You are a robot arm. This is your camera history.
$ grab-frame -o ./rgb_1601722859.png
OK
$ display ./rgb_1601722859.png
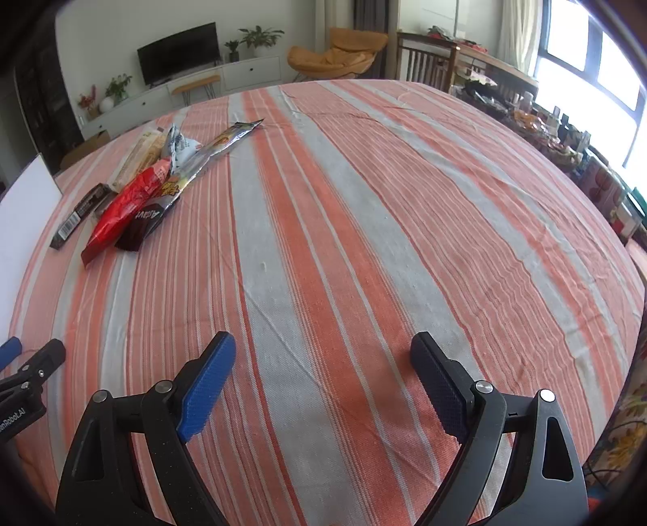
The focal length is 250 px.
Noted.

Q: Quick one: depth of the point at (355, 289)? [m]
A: 0.136
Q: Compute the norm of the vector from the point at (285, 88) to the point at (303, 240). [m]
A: 0.429
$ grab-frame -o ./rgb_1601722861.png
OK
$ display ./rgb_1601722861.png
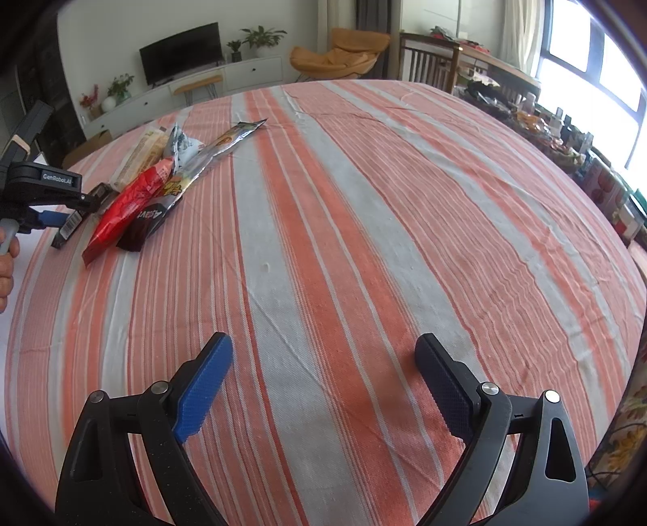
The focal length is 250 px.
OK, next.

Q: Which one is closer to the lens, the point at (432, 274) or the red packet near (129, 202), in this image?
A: point at (432, 274)
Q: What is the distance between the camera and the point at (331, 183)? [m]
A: 0.192
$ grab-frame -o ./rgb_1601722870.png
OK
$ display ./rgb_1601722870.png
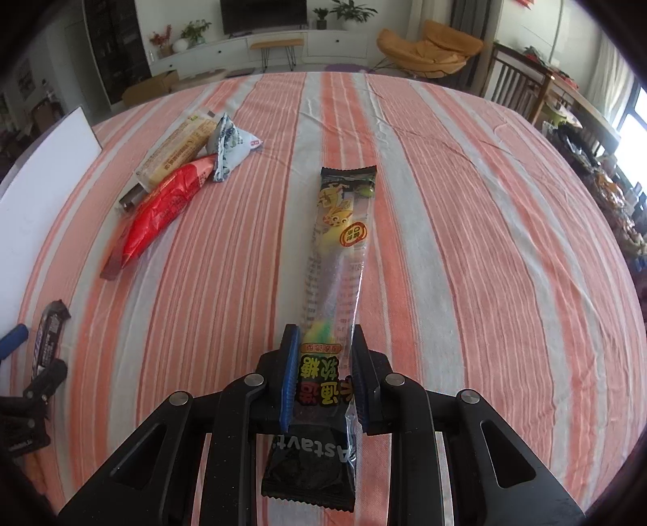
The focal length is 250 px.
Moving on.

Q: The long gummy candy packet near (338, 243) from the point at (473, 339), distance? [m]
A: 0.101
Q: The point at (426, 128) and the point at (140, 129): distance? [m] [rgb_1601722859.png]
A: 0.532
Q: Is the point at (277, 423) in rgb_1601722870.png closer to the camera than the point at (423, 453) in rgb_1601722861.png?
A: yes
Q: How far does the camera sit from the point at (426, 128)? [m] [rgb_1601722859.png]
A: 0.278
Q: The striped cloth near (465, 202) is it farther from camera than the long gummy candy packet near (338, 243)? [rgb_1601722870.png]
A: yes
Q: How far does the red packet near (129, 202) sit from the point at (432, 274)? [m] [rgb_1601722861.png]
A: 0.239
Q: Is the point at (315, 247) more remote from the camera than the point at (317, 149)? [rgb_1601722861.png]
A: no
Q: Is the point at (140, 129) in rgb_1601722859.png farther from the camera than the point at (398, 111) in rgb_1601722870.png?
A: yes
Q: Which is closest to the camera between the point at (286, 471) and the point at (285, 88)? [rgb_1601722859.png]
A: point at (286, 471)
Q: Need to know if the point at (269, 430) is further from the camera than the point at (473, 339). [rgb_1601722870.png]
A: no
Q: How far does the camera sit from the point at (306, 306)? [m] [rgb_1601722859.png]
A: 0.130
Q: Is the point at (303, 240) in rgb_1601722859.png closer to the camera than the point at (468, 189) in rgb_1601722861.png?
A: yes
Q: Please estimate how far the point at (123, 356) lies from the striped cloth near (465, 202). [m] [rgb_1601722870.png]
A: 0.285
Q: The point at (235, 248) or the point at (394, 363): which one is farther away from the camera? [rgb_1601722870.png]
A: point at (235, 248)
